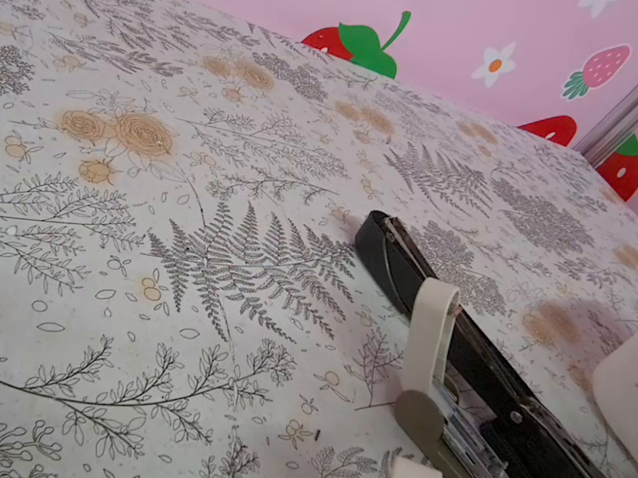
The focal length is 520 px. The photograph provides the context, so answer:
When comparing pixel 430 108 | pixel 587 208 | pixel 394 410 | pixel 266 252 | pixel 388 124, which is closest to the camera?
pixel 394 410

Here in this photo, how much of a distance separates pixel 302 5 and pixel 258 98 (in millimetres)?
210

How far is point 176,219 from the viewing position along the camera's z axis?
0.301m

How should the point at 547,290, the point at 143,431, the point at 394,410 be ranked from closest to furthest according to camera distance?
the point at 143,431
the point at 394,410
the point at 547,290

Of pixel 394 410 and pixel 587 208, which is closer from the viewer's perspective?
pixel 394 410

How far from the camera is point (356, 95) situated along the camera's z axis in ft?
1.885

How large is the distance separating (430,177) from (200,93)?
0.246 m

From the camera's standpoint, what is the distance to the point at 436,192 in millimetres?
518

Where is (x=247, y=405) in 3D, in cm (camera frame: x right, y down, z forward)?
(-3.6, 7.4, 24.9)

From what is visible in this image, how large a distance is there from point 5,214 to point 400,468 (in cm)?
20.6

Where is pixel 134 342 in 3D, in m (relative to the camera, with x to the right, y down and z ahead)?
(-0.087, 0.045, 0.234)

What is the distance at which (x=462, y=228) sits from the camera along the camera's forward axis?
49.7cm

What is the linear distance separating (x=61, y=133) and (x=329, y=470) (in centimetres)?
22.9

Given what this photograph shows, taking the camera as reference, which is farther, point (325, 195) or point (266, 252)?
point (325, 195)

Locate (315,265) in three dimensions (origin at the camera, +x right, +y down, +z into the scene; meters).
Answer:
(-0.005, 0.016, 0.345)

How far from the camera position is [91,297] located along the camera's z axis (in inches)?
9.28

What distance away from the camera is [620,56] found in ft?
2.729

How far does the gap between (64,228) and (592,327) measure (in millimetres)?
448

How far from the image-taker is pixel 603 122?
0.919 metres

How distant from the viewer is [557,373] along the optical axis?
42.2 cm

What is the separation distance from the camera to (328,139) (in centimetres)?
47.1

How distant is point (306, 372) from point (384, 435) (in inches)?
2.00

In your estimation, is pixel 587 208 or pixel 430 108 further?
pixel 587 208
